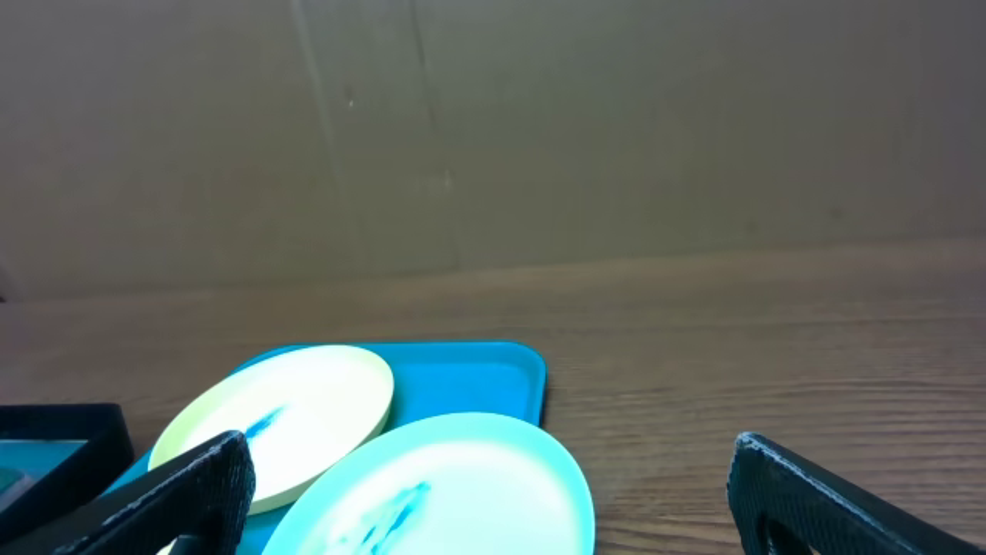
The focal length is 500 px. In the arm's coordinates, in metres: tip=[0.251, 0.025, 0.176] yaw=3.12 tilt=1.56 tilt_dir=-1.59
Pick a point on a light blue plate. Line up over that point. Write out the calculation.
Light blue plate: pixel (464, 484)
Spot straight below the gripper: below the picture
Gap right in the picture ≈ -0.042 m
Gap up in the picture ≈ 0.156 m
Picture right, in the arm's axes = (cos(yaw), sin(yaw)) = (cos(3.12), sin(3.12)) = (-1.000, 0.022)
Picture up, in the arm's axes = (-sin(yaw), cos(yaw)) = (-0.022, -1.000)
Move = gap right · picture right + gap up · picture up = -0.042 · (-1.000, 0.022) + 0.156 · (-0.022, -1.000) = (0.039, -0.157) m
New position = tip + move = (0.251, 0.025) + (0.039, -0.157) = (0.290, -0.132) m
Length of the move = √(0.039² + (-0.157)²) = 0.162 m
Lined up to begin with (within 0.02 m)? 0.162 ≥ 0.02, so no
